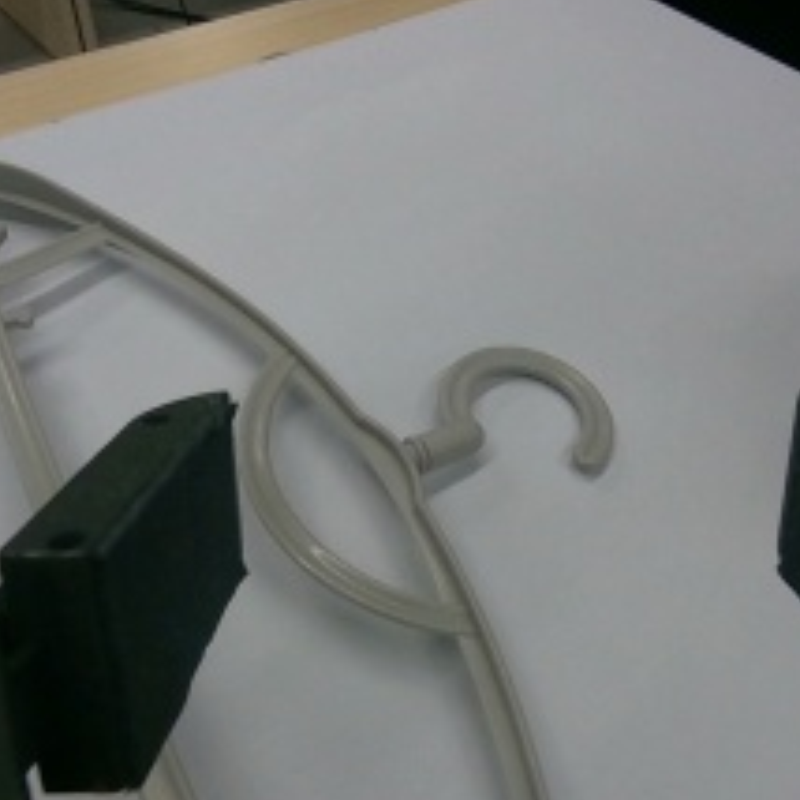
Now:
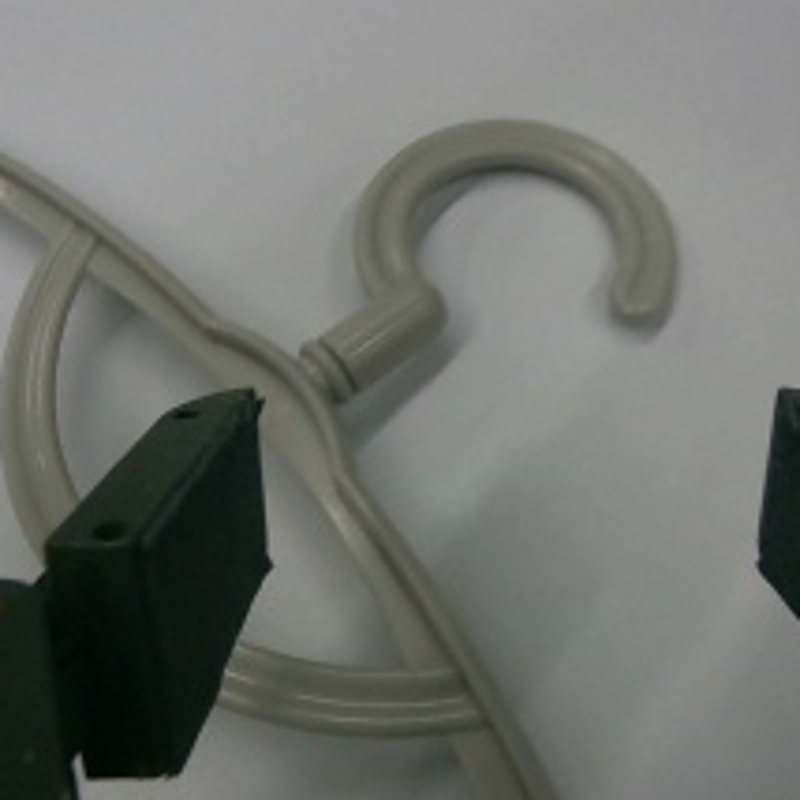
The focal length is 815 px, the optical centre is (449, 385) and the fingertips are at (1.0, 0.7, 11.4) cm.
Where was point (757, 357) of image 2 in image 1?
[658, 502]
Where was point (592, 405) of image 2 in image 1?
[556, 508]
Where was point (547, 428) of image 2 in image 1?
[529, 514]
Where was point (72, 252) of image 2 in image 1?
[284, 363]
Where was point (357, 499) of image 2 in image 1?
[426, 515]
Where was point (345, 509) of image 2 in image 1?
[416, 518]
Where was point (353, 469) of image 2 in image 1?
[427, 505]
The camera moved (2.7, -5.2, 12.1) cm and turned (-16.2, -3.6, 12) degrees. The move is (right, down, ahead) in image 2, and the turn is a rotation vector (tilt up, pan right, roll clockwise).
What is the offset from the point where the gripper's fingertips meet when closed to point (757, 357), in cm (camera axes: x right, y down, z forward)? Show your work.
Same point in image 1: (658, 502)
Lens distortion: small
With the camera's turn undone = (658, 502) rotated by (16.2, 3.6, -12) degrees = (711, 219)
Shift in y = 219 - 357 = -138 px
Pixels from centre = 219 - 385 = -166 px
Depth = (focal length × move down - pixels from centre × move ahead) / shift = (815 × (-5.2) - (-166) × 12.1) / (-138) = (-4238 - (-2008.6)) / (-138) = -2229.4 / (-138) = 16.2 cm
Right of the camera = (x - centre x) × depth / focal length = (757 - 449) × 16.2 / 815 = 6.1 cm
Down from the camera = (y - centre y) × depth / focal length = (357 - 385) × 16.2 / 815 = -0.6 cm
Offset = (right, down, depth) - fingertips = (6.1, -0.6, 16.2) - (1.0, 0.7, 11.4) = (5.1, -1.3, 4.8) cm
Between the fingers? no
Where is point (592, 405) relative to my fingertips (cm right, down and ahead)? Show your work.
Same point in image 1: (556, 508)
Lens distortion: small
With the camera's turn undone = (556, 508) rotated by (16.2, 3.6, -12) degrees = (608, 247)
Shift in y = 247 - 405 = -158 px
Pixels from centre = 247 - 385 = -138 px
Depth = (focal length × move down - pixels from centre × move ahead) / shift = (815 × (-5.2) - (-138) × 12.1) / (-158) = (-4238 - (-1669.8)) / (-158) = -2568.2 / (-158) = 16.3 cm
Right of the camera = (x - centre x) × depth / focal length = (592 - 449) × 16.3 / 815 = 2.9 cm
Down from the camera = (y - centre y) × depth / focal length = (405 - 385) × 16.3 / 815 = 0.4 cm
Offset = (right, down, depth) - fingertips = (2.9, 0.4, 16.3) - (1.0, 0.7, 11.4) = (1.9, -0.3, 4.9) cm
Between the fingers? no
